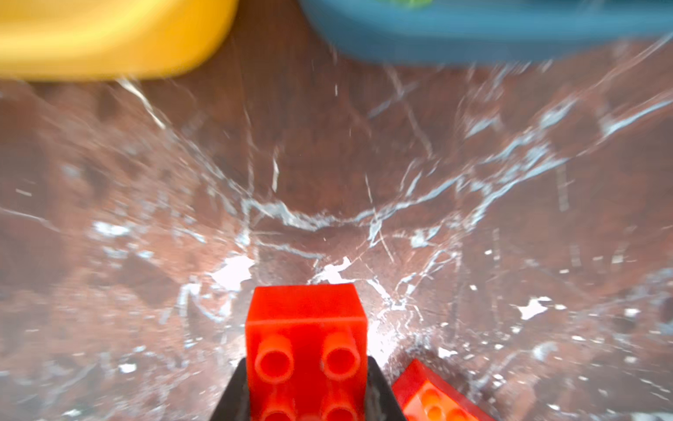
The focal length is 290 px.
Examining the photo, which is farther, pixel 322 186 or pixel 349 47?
pixel 322 186

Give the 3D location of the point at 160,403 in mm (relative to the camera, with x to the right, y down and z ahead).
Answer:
(-98, 100, 155)

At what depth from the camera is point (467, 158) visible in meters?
0.152

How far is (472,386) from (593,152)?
0.127 meters

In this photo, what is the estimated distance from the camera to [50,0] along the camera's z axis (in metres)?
0.121

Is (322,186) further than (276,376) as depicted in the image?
Yes

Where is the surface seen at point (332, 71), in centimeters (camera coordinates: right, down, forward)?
(-0.3, -6.2, 14.1)

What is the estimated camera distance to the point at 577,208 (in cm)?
16.0

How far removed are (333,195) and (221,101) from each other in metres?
0.070

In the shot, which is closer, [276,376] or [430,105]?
[276,376]

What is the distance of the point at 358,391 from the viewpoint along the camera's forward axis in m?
0.075

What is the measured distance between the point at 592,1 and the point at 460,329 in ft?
0.507

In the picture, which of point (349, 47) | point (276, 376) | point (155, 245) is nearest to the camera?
point (276, 376)

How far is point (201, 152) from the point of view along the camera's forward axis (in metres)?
0.141

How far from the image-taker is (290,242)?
150 millimetres

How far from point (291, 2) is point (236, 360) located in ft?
0.560

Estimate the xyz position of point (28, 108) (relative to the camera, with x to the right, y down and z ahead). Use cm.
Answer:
(-15.2, -4.7, 13.1)

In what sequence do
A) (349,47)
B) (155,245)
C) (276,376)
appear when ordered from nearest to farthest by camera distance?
(276,376) < (349,47) < (155,245)

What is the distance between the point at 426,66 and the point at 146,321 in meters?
0.187

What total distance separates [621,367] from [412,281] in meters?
0.121

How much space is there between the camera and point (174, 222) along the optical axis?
14.4 centimetres

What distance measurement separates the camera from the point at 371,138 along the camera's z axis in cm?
14.7

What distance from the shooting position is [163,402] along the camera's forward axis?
15.5 centimetres
